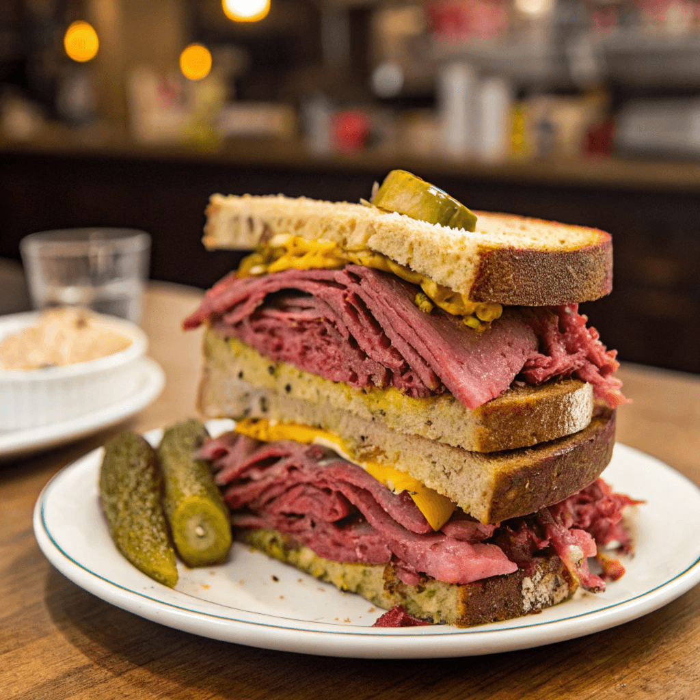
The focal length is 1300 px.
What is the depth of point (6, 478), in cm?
44.6
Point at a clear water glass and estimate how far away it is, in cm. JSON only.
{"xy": [88, 268], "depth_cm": 66.1}
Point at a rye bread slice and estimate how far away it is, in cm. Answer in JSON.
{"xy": [431, 457], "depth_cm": 36.3}
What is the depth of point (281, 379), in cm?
40.4
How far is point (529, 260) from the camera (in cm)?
35.3
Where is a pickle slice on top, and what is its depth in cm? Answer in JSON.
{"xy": [422, 201], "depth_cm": 37.0}
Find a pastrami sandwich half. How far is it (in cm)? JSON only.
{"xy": [415, 399], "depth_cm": 36.1}
